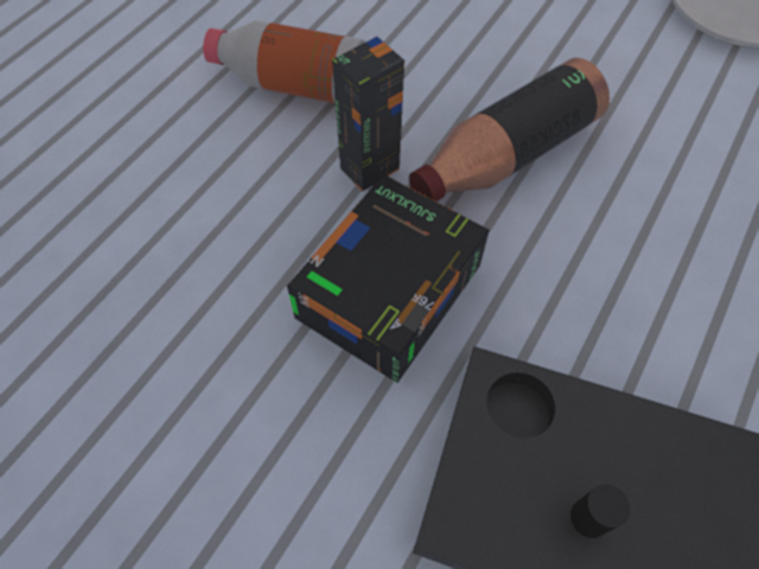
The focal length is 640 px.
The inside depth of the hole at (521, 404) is 1.9cm.
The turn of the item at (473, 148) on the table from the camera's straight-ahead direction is 52°.
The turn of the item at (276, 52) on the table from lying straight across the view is 15°.
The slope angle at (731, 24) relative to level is 0°.
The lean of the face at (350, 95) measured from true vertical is 0°.
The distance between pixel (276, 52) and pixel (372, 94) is 14.0cm.
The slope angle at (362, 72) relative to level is 1°.
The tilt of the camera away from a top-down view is 30°.
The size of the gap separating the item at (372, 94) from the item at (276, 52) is 4.1cm.
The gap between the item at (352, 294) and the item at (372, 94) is 2.7cm.
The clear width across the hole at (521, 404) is 4.5cm.
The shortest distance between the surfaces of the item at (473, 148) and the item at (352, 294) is 1.3cm.
